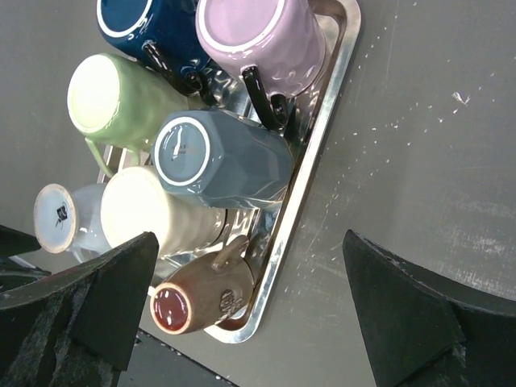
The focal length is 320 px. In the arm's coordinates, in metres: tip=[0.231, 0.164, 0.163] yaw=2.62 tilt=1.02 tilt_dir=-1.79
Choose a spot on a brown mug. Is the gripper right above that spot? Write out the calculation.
Brown mug: at (212, 286)
Spot straight below the gripper: (324, 230)
Offset right in the picture ≈ -0.083 m
Offset up in the picture ≈ -0.046 m
Picture right, in the arm's axes = (cos(yaw), sin(yaw)) = (cos(2.62), sin(2.62)) = (-0.867, 0.498)
Picture up, in the arm's axes = (-sin(yaw), cos(yaw)) = (-0.498, -0.867)
Move = offset right × picture right + offset up × picture up = -0.083 × (-0.867, 0.498) + (-0.046) × (-0.498, -0.867) = (0.095, -0.001) m
Goal = tip + move = (0.231, 0.164) + (0.095, -0.001) = (0.326, 0.163) m
Length of the move = √(0.095² + (-0.001)²) = 0.095 m
Lined up (within 0.02 m)? 0.095 ≥ 0.02, so no
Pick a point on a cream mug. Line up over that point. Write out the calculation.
Cream mug: at (137, 207)
Spot straight below the gripper: (324, 230)
Offset right in the picture ≈ -0.139 m
Offset up in the picture ≈ 0.019 m
Picture right, in the arm's axes = (cos(yaw), sin(yaw)) = (cos(2.62), sin(2.62)) = (-0.867, 0.498)
Picture up, in the arm's axes = (-sin(yaw), cos(yaw)) = (-0.498, -0.867)
Move = offset right × picture right + offset up × picture up = -0.139 × (-0.867, 0.498) + 0.019 × (-0.498, -0.867) = (0.111, -0.086) m
Goal = tip + move = (0.231, 0.164) + (0.111, -0.086) = (0.342, 0.078) m
Length of the move = √(0.111² + (-0.086)²) = 0.140 m
Lined up to begin with (within 0.02 m)? 0.140 ≥ 0.02, so no
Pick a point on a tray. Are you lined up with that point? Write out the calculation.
Tray: at (269, 227)
Spot straight below the gripper: (324, 230)
Offset right in the picture ≈ -0.053 m
Offset up in the picture ≈ 0.003 m
Picture right, in the arm's axes = (cos(yaw), sin(yaw)) = (cos(2.62), sin(2.62)) = (-0.867, 0.498)
Picture up, in the arm's axes = (-sin(yaw), cos(yaw)) = (-0.498, -0.867)
Move = offset right × picture right + offset up × picture up = -0.053 × (-0.867, 0.498) + 0.003 × (-0.498, -0.867) = (0.044, -0.029) m
Goal = tip + move = (0.231, 0.164) + (0.044, -0.029) = (0.275, 0.135) m
Length of the move = √(0.044² + (-0.029)²) = 0.053 m
Lined up (within 0.02 m)? 0.053 ≥ 0.02, so no
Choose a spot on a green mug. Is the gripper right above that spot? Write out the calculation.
Green mug: at (121, 102)
Spot straight below the gripper: (324, 230)
Offset right in the picture ≈ -0.155 m
Offset up in the picture ≈ 0.111 m
Picture right, in the arm's axes = (cos(yaw), sin(yaw)) = (cos(2.62), sin(2.62)) = (-0.867, 0.498)
Picture up, in the arm's axes = (-sin(yaw), cos(yaw)) = (-0.498, -0.867)
Move = offset right × picture right + offset up × picture up = -0.155 × (-0.867, 0.498) + 0.111 × (-0.498, -0.867) = (0.079, -0.173) m
Goal = tip + move = (0.231, 0.164) + (0.079, -0.173) = (0.310, -0.009) m
Length of the move = √(0.079² + (-0.173)²) = 0.190 m
Lined up (within 0.02 m)? 0.190 ≥ 0.02, so no
